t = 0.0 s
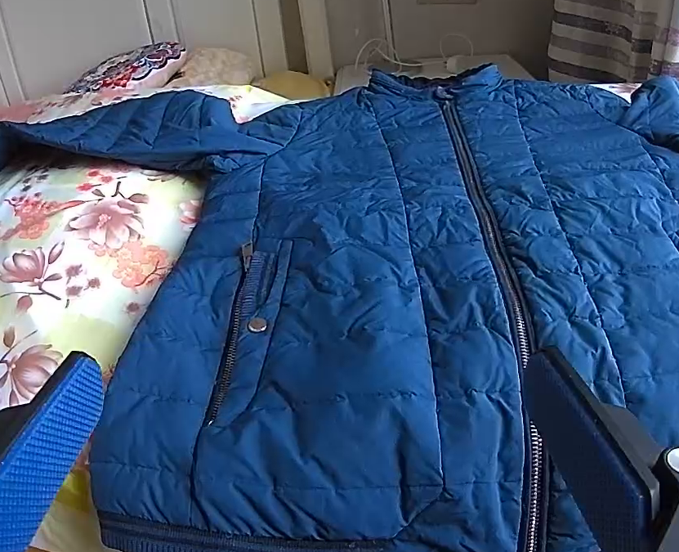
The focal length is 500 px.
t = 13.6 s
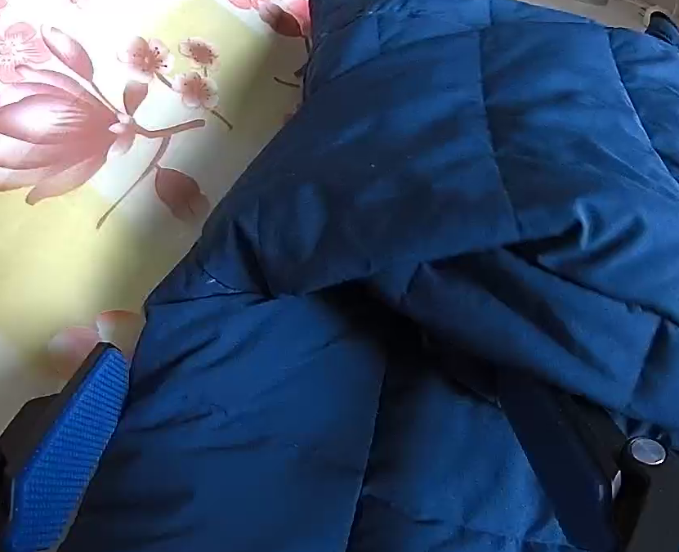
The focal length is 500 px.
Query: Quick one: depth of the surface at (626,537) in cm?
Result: approx. 5.6 centimeters
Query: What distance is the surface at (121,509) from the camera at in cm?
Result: approx. 10.0 centimeters
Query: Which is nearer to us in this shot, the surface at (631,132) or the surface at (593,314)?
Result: the surface at (593,314)
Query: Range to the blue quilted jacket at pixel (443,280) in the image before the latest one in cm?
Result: approx. 36.0 centimeters
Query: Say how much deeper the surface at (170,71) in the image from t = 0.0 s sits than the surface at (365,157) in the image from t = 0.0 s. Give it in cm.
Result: approx. 60.4 centimeters
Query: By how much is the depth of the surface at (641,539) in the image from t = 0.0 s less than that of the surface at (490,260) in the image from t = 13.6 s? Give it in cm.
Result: 3.4 centimeters
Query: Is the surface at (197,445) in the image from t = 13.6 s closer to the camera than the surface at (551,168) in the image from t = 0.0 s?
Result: yep
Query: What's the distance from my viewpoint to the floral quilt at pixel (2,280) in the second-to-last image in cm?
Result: approx. 38.3 centimeters
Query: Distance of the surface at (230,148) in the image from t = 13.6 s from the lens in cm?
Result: approx. 18.1 centimeters
